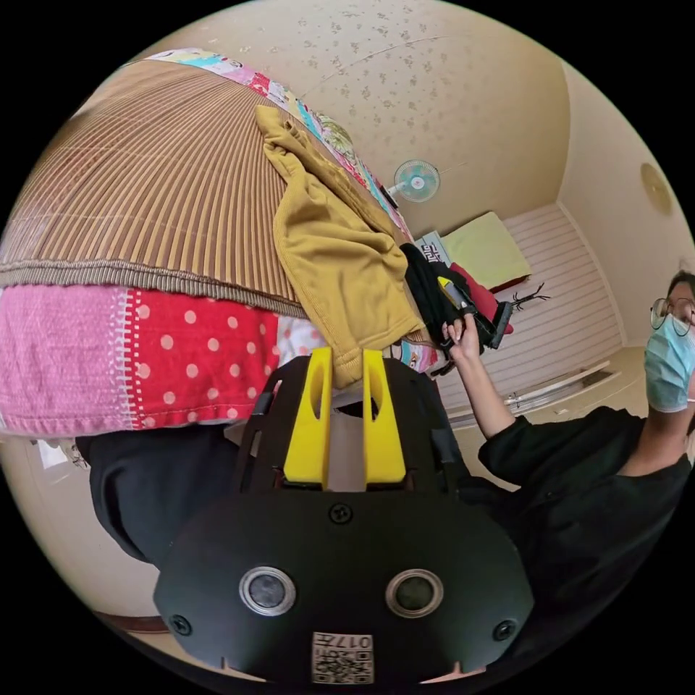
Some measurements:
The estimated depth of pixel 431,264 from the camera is 77.5 cm.
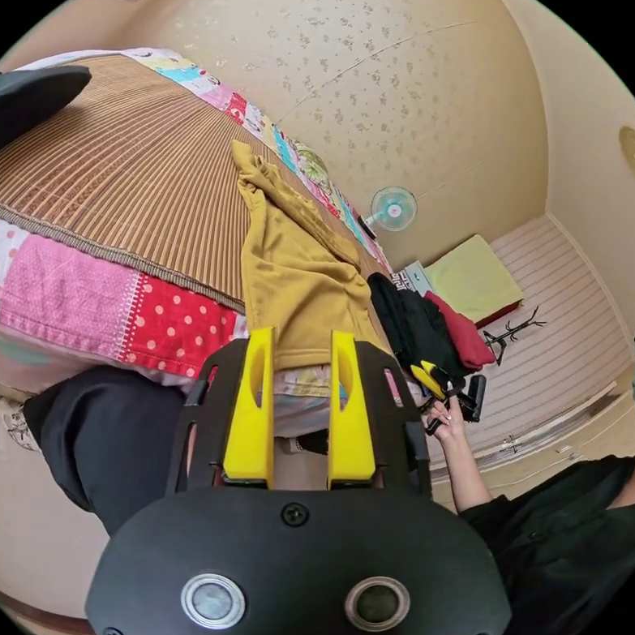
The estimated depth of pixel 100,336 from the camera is 17.5 cm.
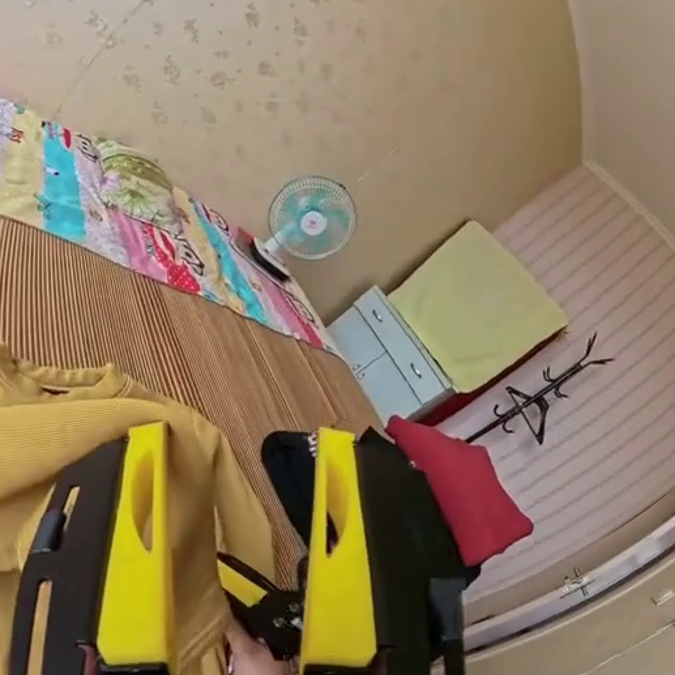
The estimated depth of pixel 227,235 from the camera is 181.6 cm.
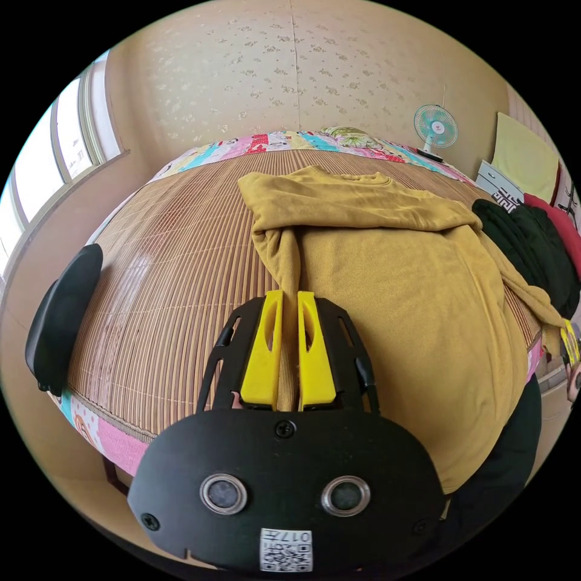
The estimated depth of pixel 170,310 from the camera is 20.0 cm.
